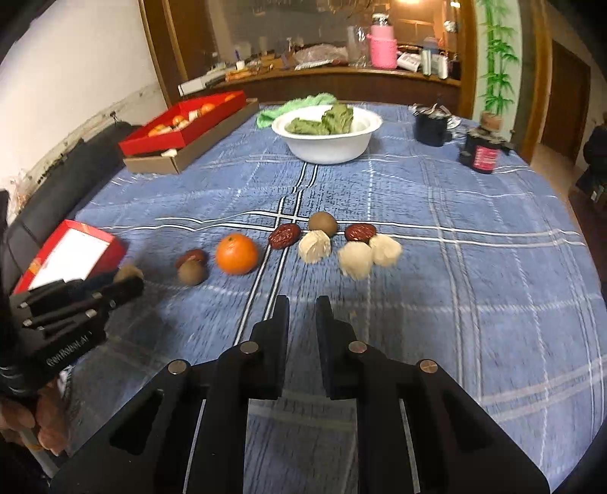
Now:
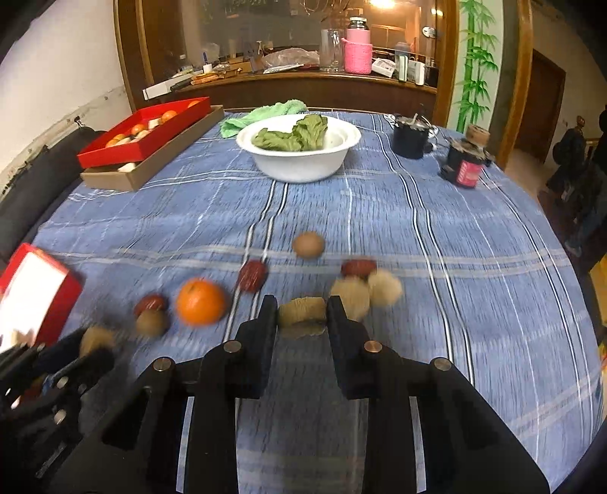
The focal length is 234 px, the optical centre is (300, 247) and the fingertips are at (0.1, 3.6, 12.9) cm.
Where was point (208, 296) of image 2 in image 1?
[244, 250]
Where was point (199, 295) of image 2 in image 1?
[235, 248]
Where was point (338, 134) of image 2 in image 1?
[362, 122]
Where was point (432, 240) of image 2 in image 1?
[446, 213]
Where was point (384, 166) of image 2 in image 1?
[406, 151]
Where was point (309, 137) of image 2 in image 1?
[336, 124]
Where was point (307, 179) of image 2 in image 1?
[334, 161]
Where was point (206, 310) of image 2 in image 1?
[241, 261]
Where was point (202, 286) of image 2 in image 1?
[239, 241]
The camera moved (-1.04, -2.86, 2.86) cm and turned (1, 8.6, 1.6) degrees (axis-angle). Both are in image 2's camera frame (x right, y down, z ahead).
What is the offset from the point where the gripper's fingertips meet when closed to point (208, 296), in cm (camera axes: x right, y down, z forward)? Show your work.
Same point in image 1: (244, 250)
Lens distortion: too large to triangulate
Estimated depth: about 14.2 cm
Right of the camera: about -6.0 cm
Down from the camera: about 3.2 cm
From the fingertips = (right, down, depth) - fingertips = (-6.0, 3.2, 14.2) - (0.1, 3.6, 12.9) = (-6.1, -0.4, 1.3) cm
Between the fingers? no
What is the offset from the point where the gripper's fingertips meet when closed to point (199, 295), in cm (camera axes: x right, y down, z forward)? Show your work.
Same point in image 1: (235, 248)
Lens distortion: too large to triangulate
Estimated depth: about 13.9 cm
Right of the camera: about -6.5 cm
Down from the camera: about 3.1 cm
From the fingertips = (right, down, depth) - fingertips = (-6.5, 3.1, 13.9) - (0.1, 3.6, 12.9) = (-6.6, -0.5, 1.0) cm
Between the fingers? no
